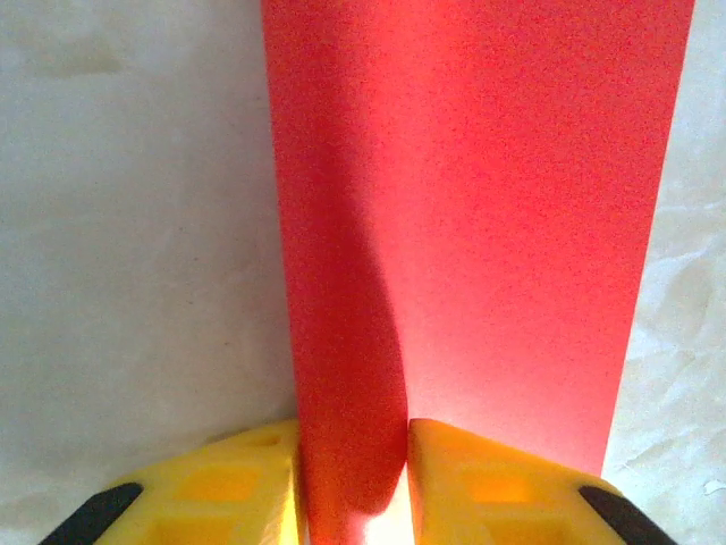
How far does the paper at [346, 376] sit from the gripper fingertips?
About 1.0 inches from the paper at [346, 376].

